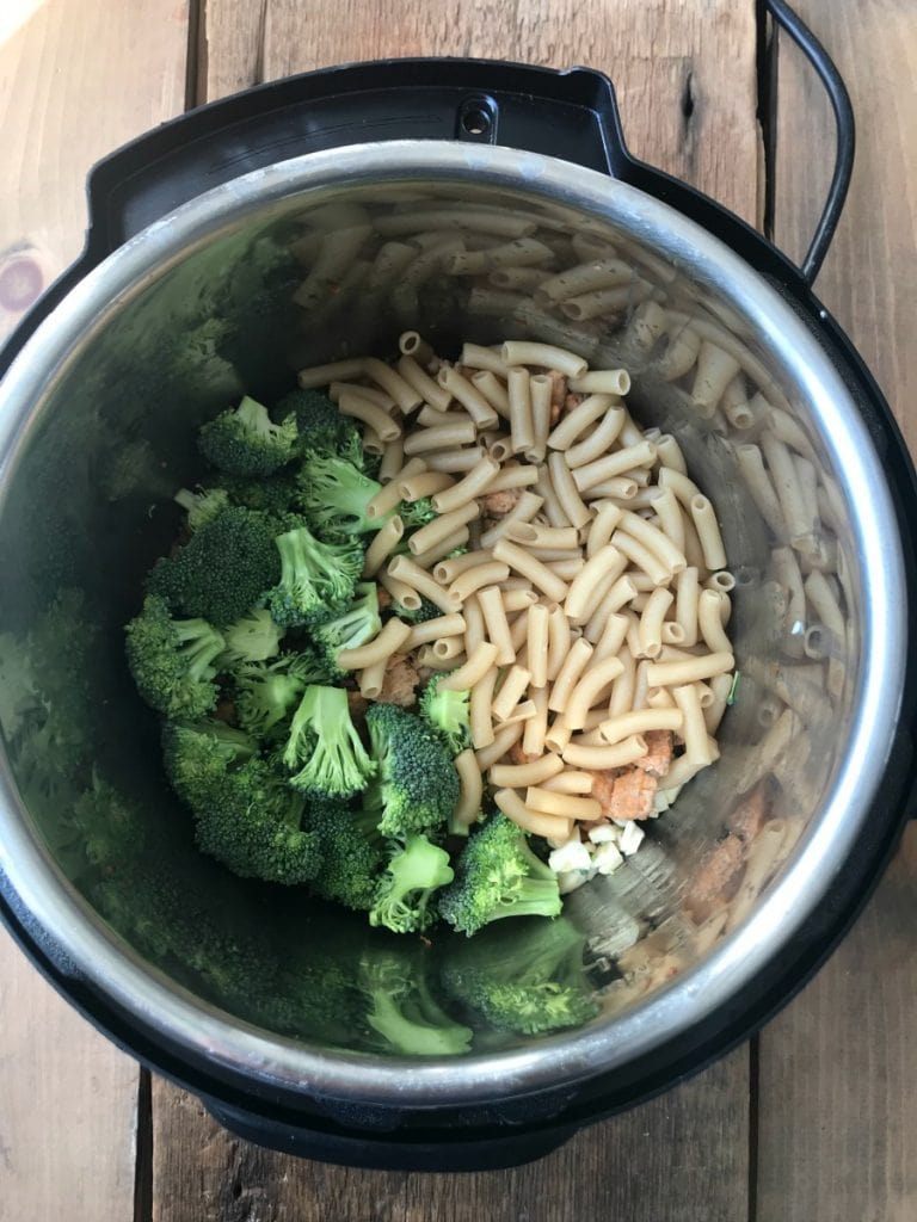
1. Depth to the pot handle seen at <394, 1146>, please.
approx. 48.1cm
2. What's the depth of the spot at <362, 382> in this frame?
approx. 58.0cm
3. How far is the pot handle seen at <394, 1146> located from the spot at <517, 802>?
approx. 12.7cm
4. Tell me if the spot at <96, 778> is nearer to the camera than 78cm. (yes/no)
yes
